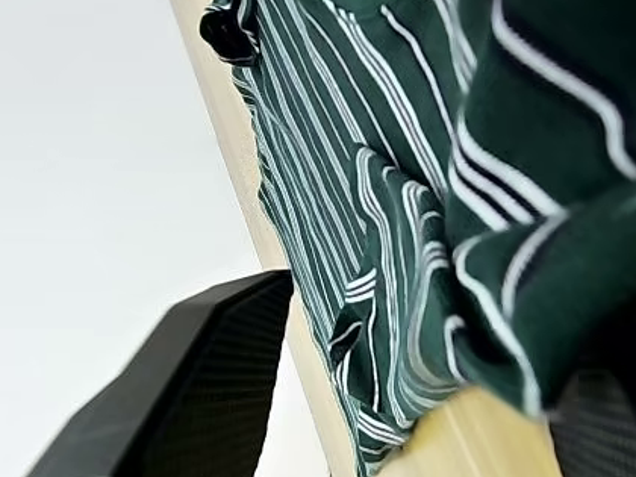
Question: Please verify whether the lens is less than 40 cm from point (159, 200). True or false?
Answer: false

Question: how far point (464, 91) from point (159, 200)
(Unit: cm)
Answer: Around 68.8 cm, point to point.

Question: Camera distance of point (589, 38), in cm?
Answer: Depth: 5.6 cm.

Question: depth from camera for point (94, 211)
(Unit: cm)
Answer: About 71.8 cm.

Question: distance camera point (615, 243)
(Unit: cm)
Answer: The depth is 5.6 cm.

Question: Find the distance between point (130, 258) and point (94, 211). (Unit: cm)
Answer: That's roughly 8.6 cm.

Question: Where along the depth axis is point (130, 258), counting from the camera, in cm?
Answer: Estimated at 70.8 cm.

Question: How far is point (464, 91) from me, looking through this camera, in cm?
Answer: Roughly 8.1 cm.

